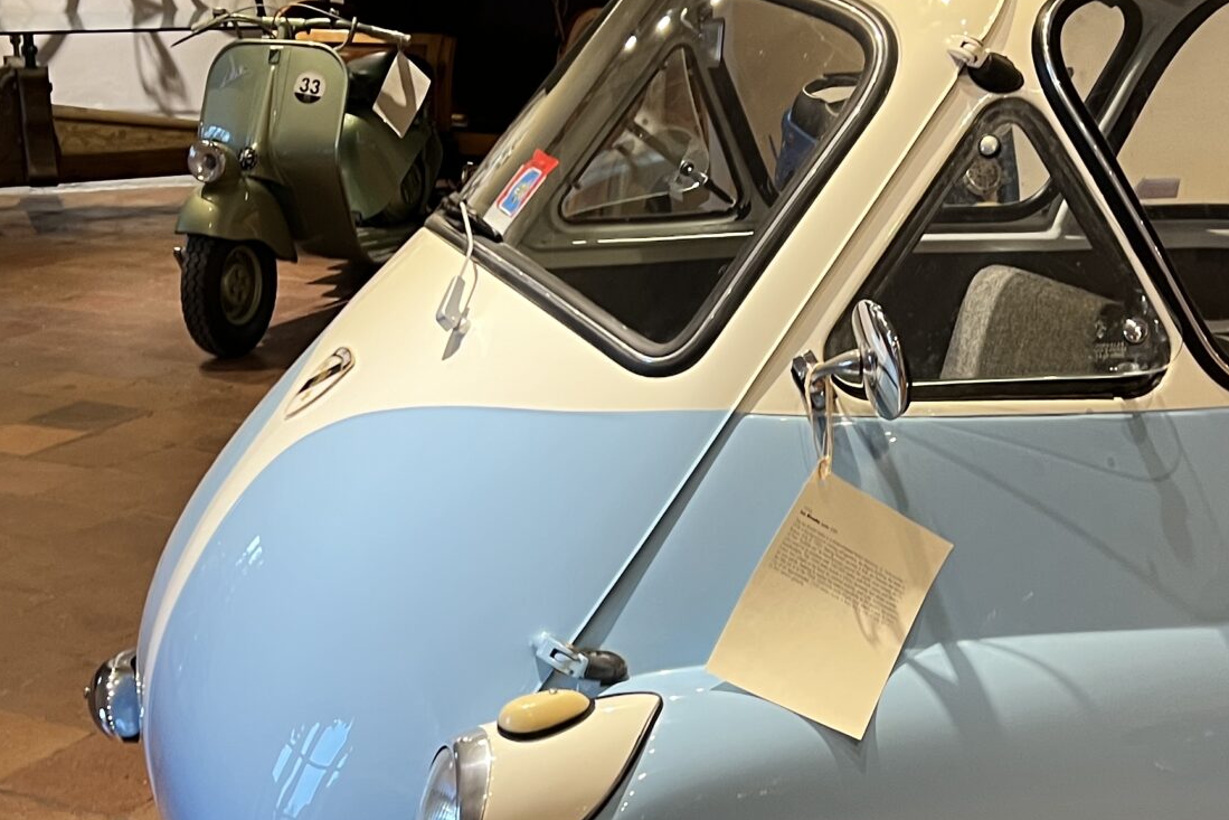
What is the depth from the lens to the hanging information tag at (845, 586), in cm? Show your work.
Opposite edges: (879, 500), (782, 707)
Physical size across the line of sight ~ 24.9 cm
Size in pixels = sqrt((879 - 782)**2 + (707 - 500)**2) = 229 px
Focal length ~ 2050 px
Distance = focal length * physical size / size in pixels = 2050 * 24.9 / 229 = 222.9 cm
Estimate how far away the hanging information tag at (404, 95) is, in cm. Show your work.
Opposite edges: (415, 62), (389, 128)
Physical size across the line of sight ~ 25.1 cm
Size in pixels = sqrt((415 - 389)**2 + (128 - 62)**2) = 71 px
Distance = focal length * physical size / size in pixels = 2050 * 25.1 / 71 = 724.7 cm
